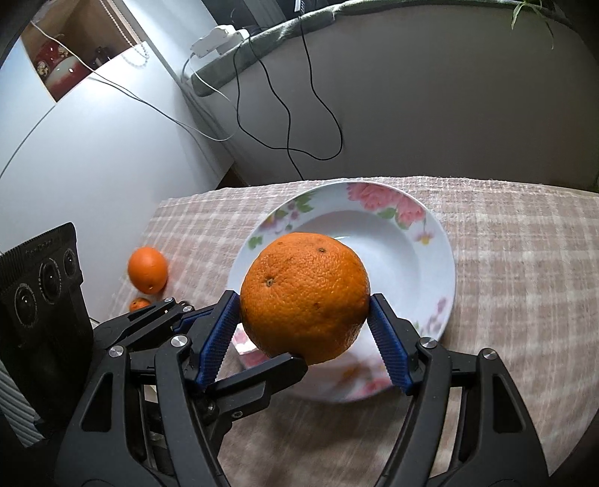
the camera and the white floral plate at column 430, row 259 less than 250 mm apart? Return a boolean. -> true
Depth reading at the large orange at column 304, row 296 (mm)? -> about 97 mm
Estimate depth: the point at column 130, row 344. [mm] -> about 101 mm
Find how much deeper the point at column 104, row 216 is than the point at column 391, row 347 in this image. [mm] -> about 295 mm
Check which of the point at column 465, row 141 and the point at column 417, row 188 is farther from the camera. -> the point at column 465, row 141
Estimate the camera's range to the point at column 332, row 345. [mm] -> about 97 mm
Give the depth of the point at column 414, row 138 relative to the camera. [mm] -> about 444 mm
